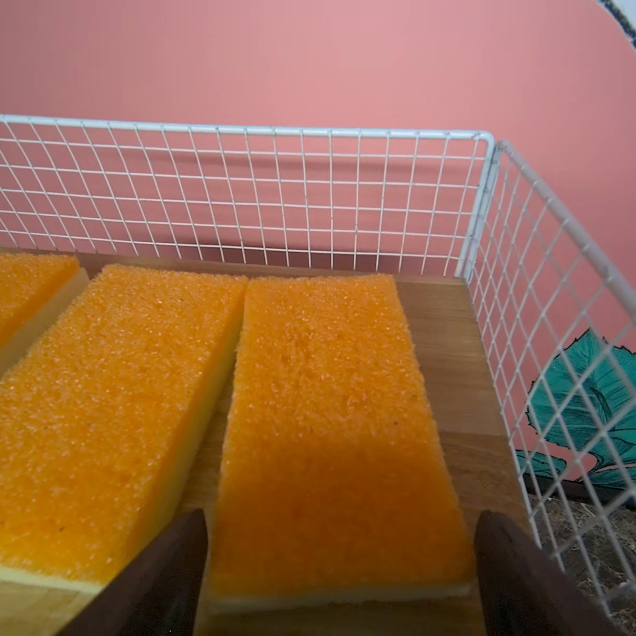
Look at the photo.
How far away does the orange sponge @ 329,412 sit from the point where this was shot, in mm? It's roughly 113 mm from the lens.
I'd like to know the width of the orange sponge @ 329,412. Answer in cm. Somewhere near 6.5 cm.
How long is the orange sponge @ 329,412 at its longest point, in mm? 109 mm.
